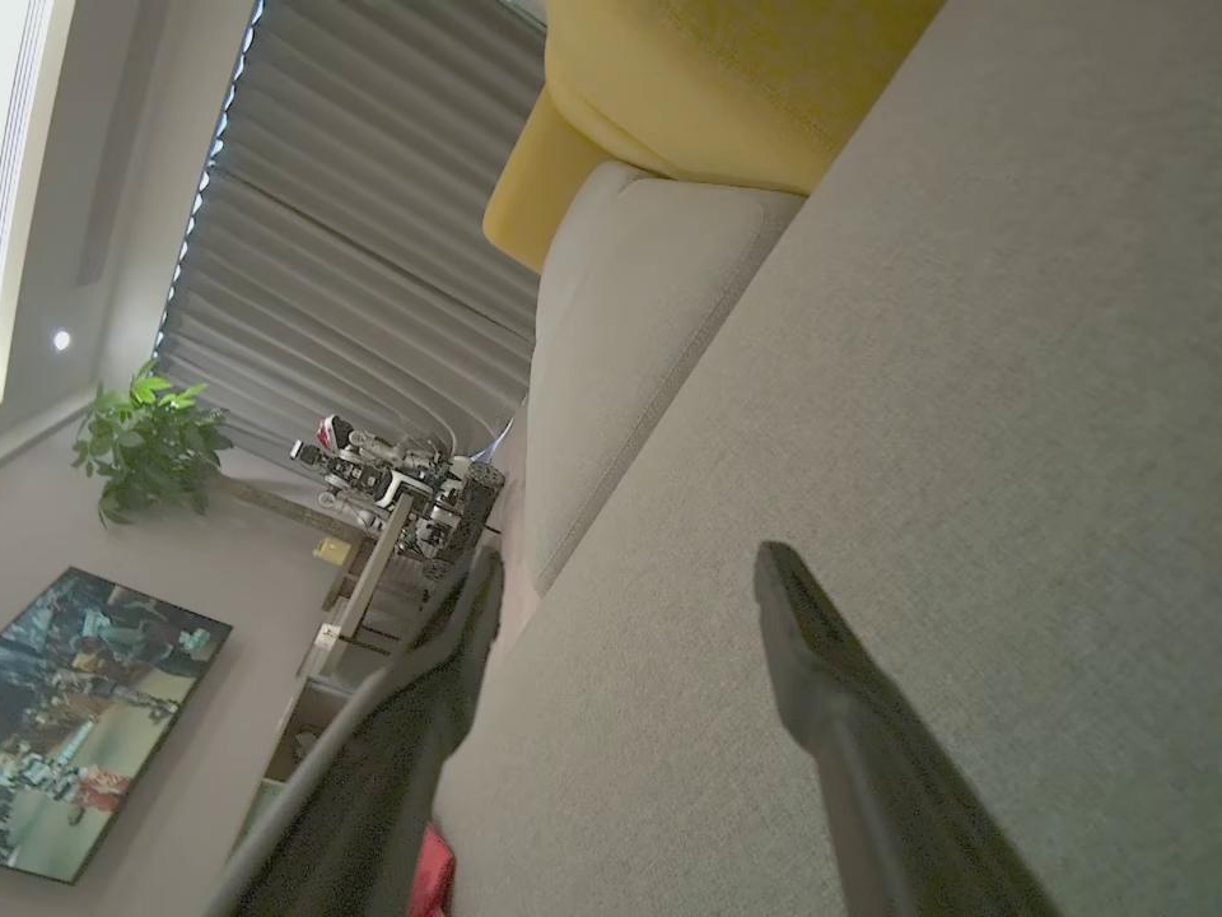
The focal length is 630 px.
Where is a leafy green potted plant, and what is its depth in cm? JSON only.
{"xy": [145, 445], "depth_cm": 283.9}
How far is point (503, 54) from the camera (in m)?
2.86
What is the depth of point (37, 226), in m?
2.53
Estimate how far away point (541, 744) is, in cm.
40.0
